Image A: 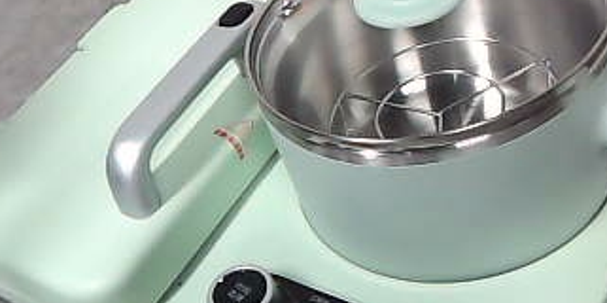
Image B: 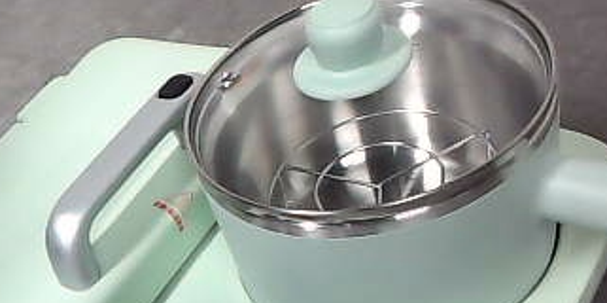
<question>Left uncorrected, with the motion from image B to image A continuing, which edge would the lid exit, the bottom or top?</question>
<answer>top</answer>
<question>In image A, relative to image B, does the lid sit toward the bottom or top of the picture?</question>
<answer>top</answer>
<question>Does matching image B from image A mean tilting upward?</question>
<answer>yes</answer>
